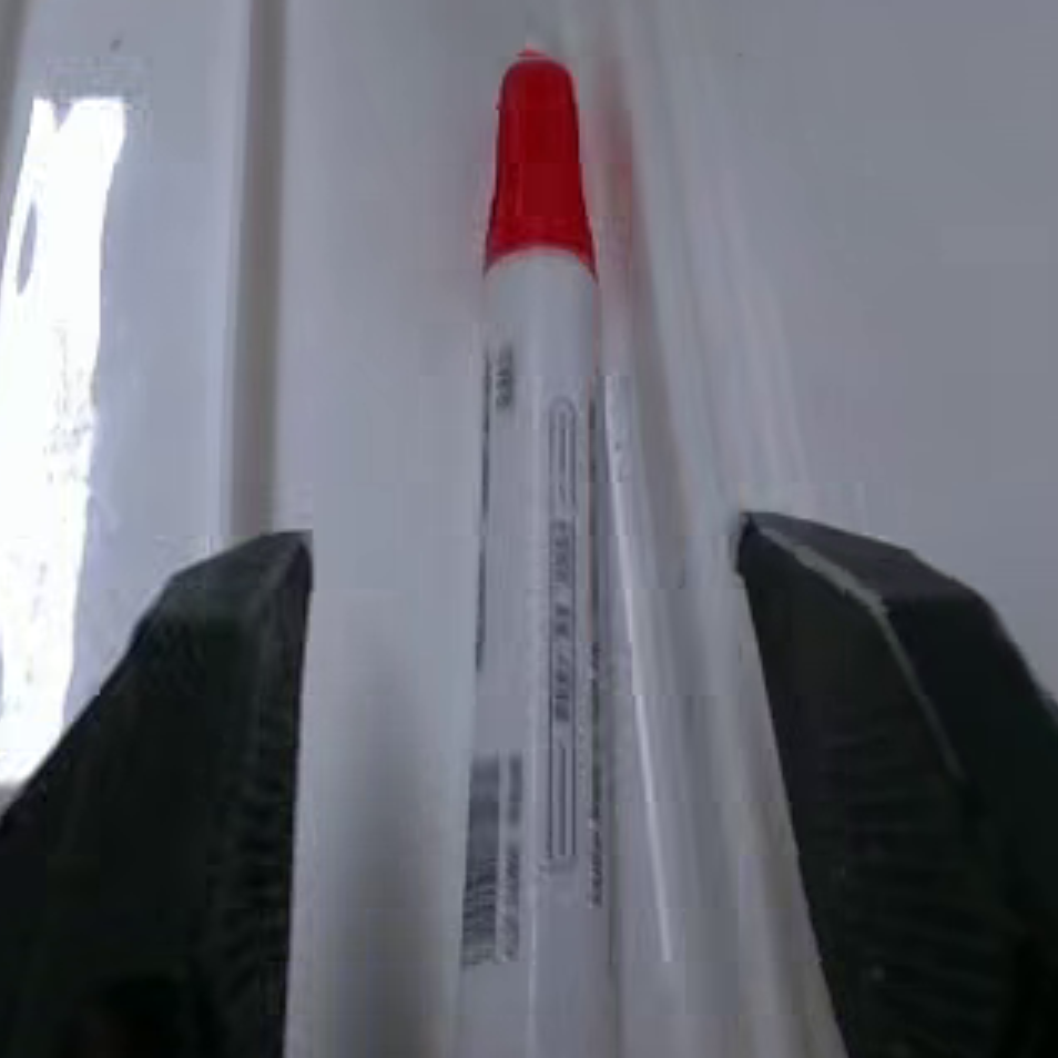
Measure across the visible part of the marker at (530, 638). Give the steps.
True size ≈ 1.2 cm
Edge pixels: (477, 638), (603, 638)
Apparent size = 603 − 477 = 126 px
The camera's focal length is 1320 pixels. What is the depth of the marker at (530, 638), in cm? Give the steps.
Distance = focal length × true size ÷ apparent size = 1320 × 1.2 ÷ 126 = 12.6 cm
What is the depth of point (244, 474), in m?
0.144
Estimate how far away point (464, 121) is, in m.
0.172
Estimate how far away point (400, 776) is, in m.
0.133
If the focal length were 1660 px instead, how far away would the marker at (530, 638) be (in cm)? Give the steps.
Distance = focal length × true size ÷ apparent size = 1660 × 1.2 ÷ 126 = 15.8 cm
